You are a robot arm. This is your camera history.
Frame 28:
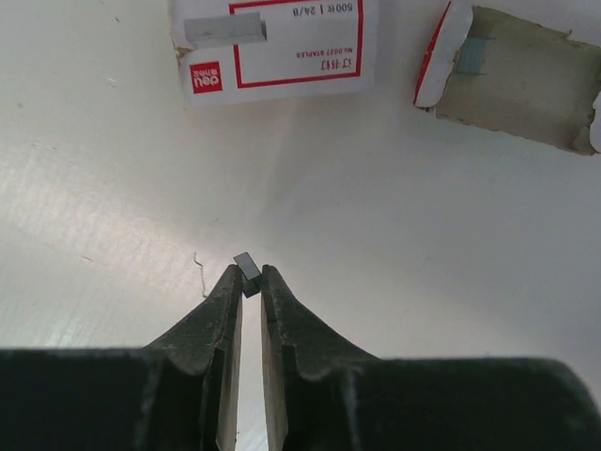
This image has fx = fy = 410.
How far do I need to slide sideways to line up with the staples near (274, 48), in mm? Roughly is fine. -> To be in line with the staples near (274, 48), the fingertips should slide 8 mm to the right.
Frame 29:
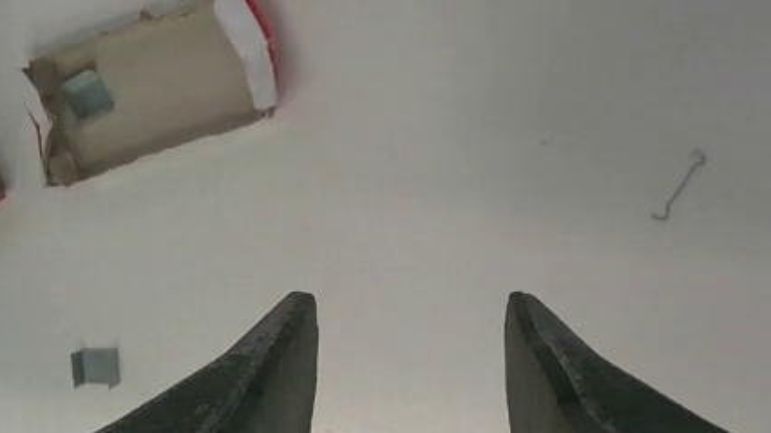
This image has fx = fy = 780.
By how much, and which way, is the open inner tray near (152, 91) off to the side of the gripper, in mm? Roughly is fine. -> The lateral shift required before the jaws line up with the open inner tray near (152, 91) is 75 mm to the left.
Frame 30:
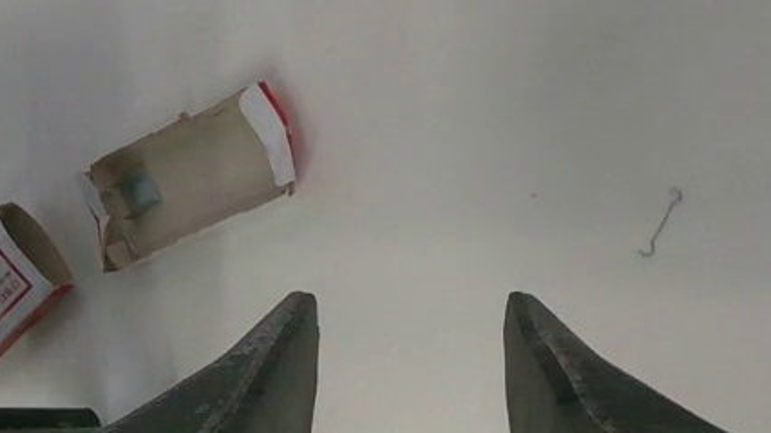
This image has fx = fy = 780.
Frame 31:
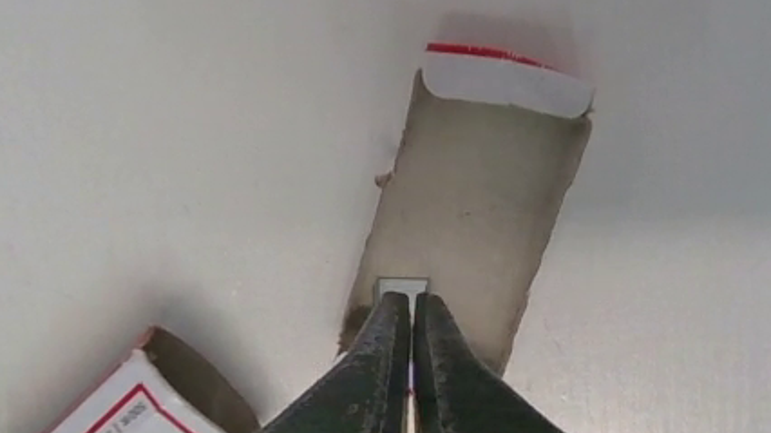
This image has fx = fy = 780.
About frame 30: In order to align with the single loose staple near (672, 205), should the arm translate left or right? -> With the gripper as reference, the single loose staple near (672, 205) sits to the right.
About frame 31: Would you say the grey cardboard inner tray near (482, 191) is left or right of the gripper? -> Measured against the claw, the grey cardboard inner tray near (482, 191) lies right.
